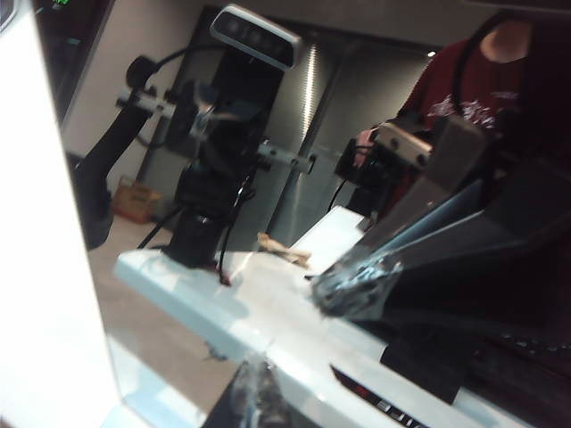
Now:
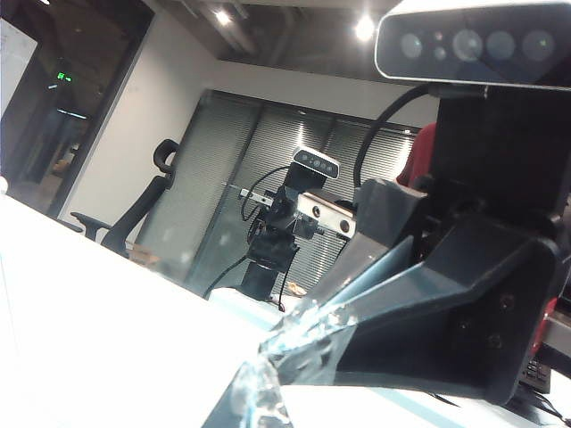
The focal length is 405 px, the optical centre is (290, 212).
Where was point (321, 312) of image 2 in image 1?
moved
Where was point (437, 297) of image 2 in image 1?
moved
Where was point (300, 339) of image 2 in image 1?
moved
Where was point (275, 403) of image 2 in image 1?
on the gripper
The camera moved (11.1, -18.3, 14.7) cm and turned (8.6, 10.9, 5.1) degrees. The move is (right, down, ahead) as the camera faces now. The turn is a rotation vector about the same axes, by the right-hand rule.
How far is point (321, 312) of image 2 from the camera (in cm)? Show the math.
In image 1: it moved, so can't triangulate
Depth by eye ≈ 12.0 cm
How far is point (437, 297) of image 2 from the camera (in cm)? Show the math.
In image 1: it moved, so can't triangulate
Depth by eye ≈ 12.3 cm
